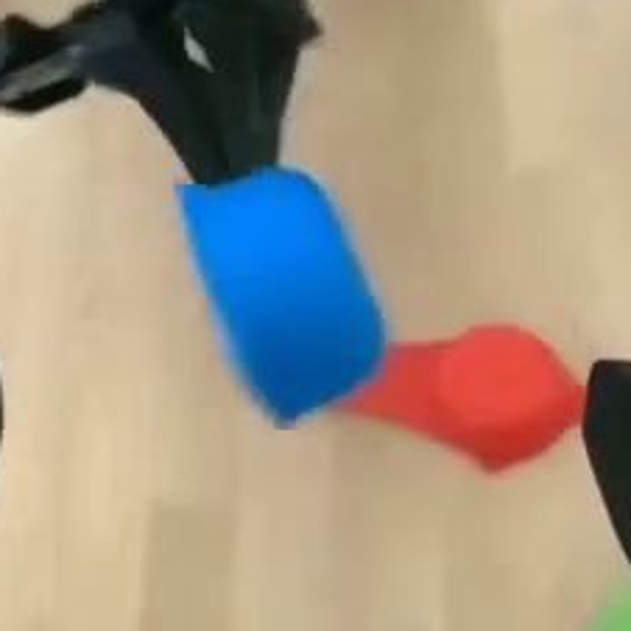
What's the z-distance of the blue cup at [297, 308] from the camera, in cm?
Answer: 20.6 centimetres
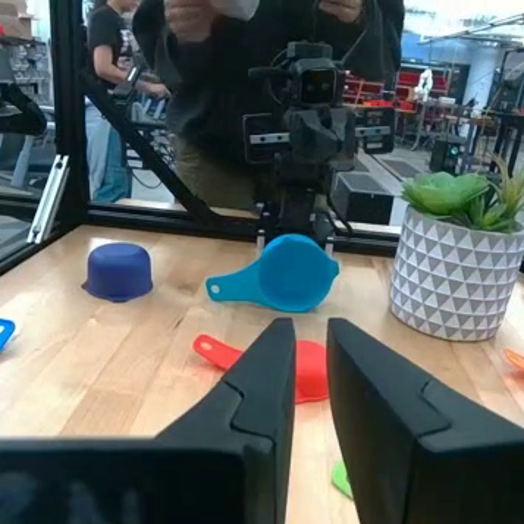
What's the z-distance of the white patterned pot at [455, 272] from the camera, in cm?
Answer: 48.8 centimetres
